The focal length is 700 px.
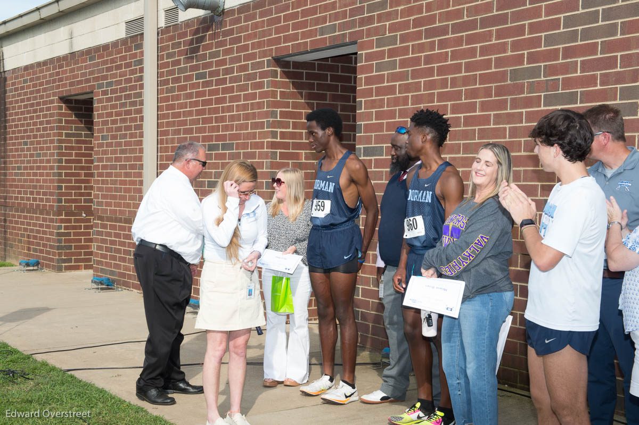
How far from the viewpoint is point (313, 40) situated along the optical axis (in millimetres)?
7824

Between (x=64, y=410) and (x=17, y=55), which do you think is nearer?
(x=64, y=410)

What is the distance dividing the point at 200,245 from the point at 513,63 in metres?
2.94

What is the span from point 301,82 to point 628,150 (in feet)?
16.2

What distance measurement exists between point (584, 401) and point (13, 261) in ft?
45.5

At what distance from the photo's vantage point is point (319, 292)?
18.7 feet

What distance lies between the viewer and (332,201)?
221 inches

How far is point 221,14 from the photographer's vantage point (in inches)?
363

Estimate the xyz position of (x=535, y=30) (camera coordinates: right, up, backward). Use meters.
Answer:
(1.72, 1.45, -5.57)

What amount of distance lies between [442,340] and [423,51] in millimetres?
3272

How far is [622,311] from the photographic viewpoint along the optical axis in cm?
406

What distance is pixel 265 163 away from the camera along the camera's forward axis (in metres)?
8.46

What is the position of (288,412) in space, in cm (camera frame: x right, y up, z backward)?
(-23, -148, -519)

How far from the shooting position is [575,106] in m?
5.30

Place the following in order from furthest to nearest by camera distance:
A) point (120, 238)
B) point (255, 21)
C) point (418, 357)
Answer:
point (120, 238) > point (255, 21) > point (418, 357)

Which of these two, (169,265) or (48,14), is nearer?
(169,265)

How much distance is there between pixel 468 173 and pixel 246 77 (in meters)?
3.75

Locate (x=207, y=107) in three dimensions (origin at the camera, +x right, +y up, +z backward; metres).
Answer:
(-1.51, 1.43, -9.48)

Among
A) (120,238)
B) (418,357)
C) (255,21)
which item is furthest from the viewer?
(120,238)

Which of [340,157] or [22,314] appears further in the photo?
[22,314]

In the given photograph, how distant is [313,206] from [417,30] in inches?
82.7

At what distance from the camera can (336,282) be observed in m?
5.55

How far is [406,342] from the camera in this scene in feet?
18.0
